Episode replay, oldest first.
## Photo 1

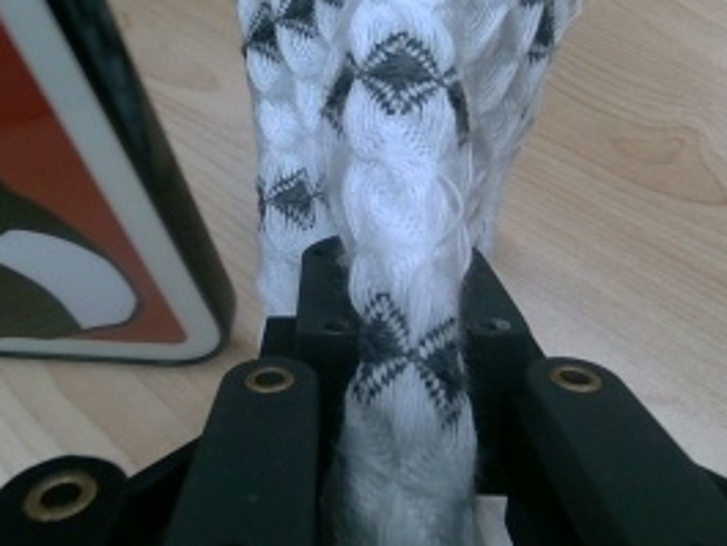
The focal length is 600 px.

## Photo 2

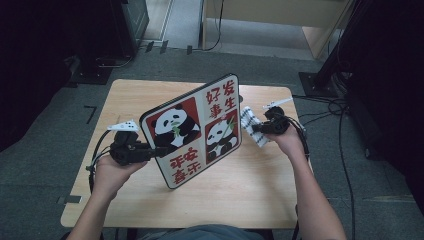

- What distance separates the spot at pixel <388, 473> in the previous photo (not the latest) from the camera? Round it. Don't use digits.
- Seven centimetres
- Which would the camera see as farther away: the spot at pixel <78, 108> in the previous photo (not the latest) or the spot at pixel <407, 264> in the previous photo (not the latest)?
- The spot at pixel <78, 108> in the previous photo (not the latest)
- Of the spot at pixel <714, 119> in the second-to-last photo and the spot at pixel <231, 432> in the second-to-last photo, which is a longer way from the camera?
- The spot at pixel <714, 119> in the second-to-last photo
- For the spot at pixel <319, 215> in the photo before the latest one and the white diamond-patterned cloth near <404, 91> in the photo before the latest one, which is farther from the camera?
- The spot at pixel <319, 215> in the photo before the latest one
